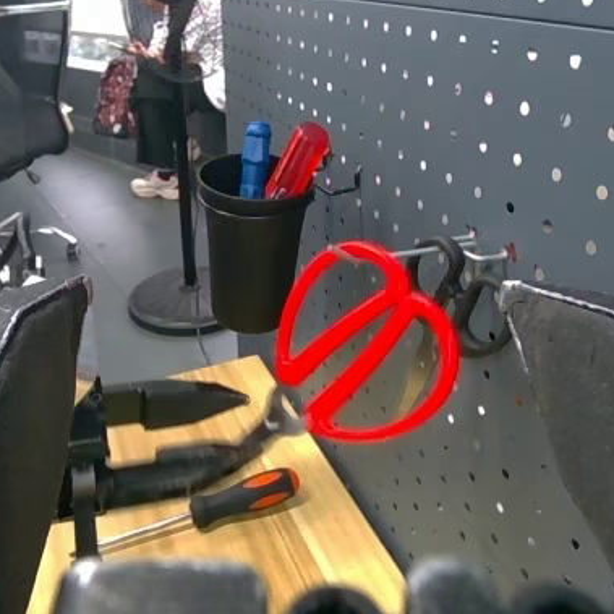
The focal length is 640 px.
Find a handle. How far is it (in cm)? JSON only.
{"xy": [268, 488], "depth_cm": 49.2}
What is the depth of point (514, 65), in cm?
27.9
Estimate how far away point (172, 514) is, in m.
0.50
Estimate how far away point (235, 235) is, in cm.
41.7
